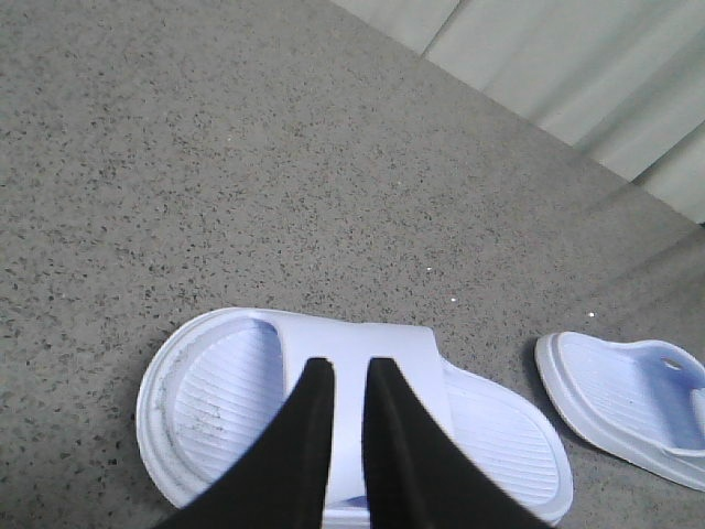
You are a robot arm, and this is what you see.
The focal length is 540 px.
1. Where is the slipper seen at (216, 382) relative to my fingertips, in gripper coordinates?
Left: 56 mm, down: 64 mm and forward: 97 mm.
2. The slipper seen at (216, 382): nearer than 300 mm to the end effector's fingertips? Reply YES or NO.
YES.
